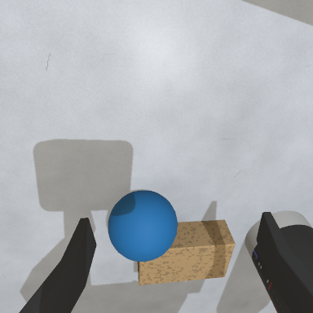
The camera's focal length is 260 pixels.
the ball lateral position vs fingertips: left: 2 cm
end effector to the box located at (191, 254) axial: 2 cm
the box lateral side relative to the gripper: right
